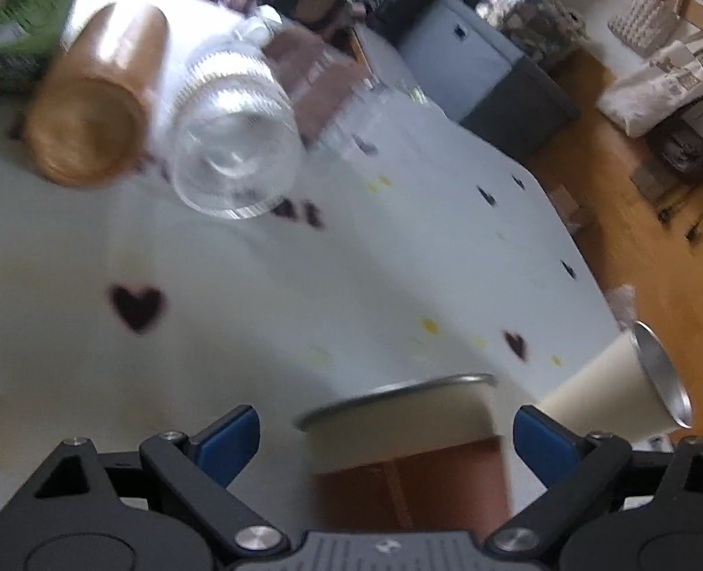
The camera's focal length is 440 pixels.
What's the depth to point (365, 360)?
24.1cm.
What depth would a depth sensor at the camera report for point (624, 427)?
22.6cm.
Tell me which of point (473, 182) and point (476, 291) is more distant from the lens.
Point (473, 182).
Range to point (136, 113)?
18.1cm.
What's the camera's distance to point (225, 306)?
21.1cm.
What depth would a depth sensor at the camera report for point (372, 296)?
27.9cm.
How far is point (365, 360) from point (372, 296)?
5.1cm.
